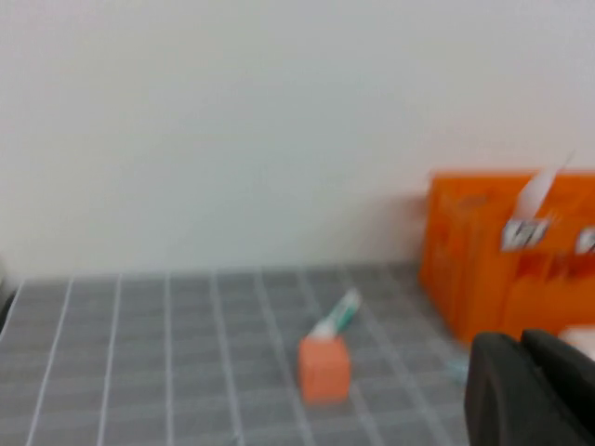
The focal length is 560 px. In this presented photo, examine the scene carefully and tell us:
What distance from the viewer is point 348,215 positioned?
0.655 metres

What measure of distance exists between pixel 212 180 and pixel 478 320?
30.6 cm

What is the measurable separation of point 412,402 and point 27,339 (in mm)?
354

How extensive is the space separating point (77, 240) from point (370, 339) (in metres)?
0.332

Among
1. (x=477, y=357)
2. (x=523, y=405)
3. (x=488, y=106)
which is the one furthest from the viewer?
(x=488, y=106)

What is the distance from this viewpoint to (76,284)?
62.2 centimetres

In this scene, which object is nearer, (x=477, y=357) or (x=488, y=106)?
(x=477, y=357)

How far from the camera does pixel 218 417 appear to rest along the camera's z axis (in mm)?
443

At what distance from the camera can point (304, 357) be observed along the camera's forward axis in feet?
1.503

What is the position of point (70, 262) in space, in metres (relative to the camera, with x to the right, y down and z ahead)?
(-0.248, 0.035, 0.627)

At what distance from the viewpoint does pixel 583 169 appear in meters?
0.673

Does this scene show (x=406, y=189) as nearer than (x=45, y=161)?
No

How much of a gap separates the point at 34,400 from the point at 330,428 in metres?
0.237

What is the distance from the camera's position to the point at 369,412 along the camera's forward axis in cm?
45.3

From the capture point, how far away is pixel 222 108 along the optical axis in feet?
1.886

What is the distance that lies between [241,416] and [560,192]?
40.5 centimetres

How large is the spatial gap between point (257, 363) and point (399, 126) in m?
0.296

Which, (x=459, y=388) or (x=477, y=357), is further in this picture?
(x=459, y=388)

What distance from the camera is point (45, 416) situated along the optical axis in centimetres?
43.9

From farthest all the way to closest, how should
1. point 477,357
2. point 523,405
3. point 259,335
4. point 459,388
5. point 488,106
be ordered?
point 488,106, point 259,335, point 459,388, point 477,357, point 523,405

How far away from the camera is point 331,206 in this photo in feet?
2.121

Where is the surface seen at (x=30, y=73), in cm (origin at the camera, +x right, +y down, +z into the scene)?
(-24.8, -14.8, 53.3)

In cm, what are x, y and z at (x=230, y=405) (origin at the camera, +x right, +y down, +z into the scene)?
(-5.2, 14.1, 45.5)
